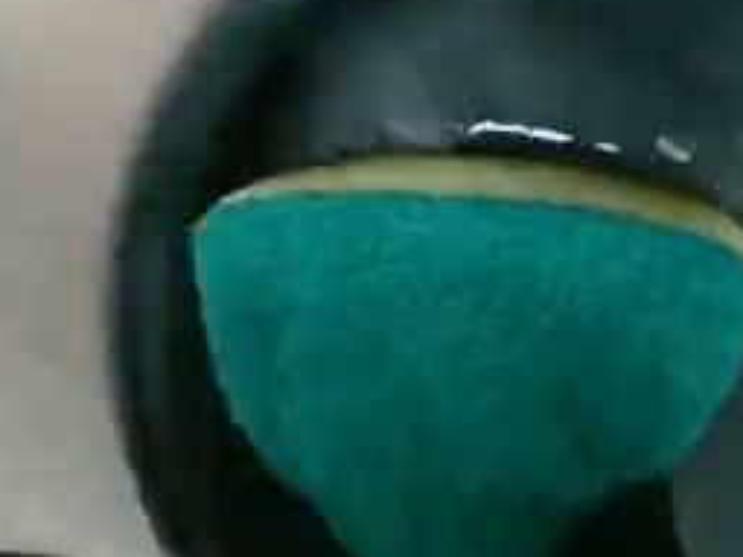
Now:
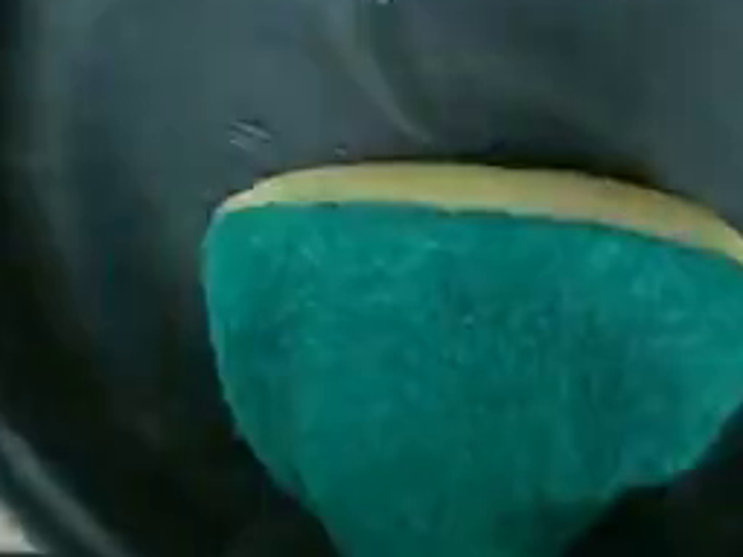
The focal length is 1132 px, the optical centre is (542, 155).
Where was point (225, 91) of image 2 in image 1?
hidden
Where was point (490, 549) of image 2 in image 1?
moved
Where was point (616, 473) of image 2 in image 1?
moved
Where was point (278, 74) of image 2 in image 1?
hidden
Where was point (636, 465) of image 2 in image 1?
moved
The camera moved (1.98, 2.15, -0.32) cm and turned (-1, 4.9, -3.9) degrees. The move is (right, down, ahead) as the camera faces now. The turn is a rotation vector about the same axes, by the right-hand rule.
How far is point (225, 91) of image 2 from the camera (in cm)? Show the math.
In image 1: hidden, so can't triangulate
Depth ≈ 16.9 cm
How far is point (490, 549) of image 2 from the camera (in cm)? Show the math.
In image 1: it moved, so can't triangulate
Depth ≈ 12.3 cm
